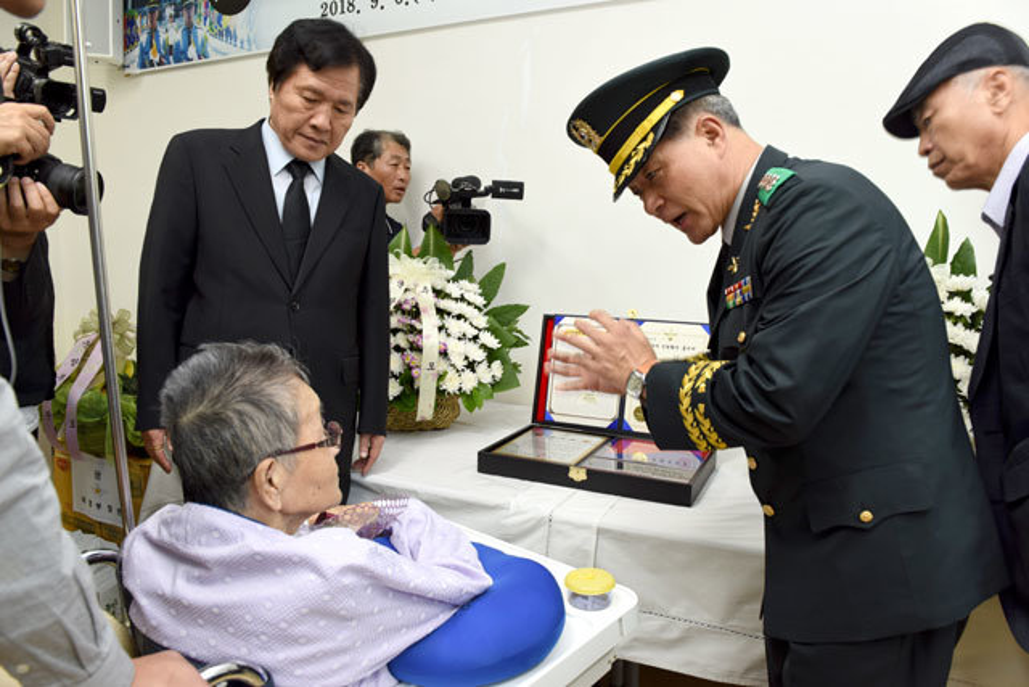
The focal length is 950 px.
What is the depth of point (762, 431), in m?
1.42
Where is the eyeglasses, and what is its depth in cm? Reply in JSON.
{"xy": [317, 444], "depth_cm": 150.6}
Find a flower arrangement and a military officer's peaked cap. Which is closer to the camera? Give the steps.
Flower arrangement: at (959, 303), depth ~ 192.7 cm
Military officer's peaked cap: at (642, 108), depth ~ 157.0 cm
Depths: 157.0 < 192.7
Closer to the camera: military officer's peaked cap
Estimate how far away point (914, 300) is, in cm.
144.3
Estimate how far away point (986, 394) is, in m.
1.60
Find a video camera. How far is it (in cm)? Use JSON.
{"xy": [465, 213], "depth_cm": 270.4}
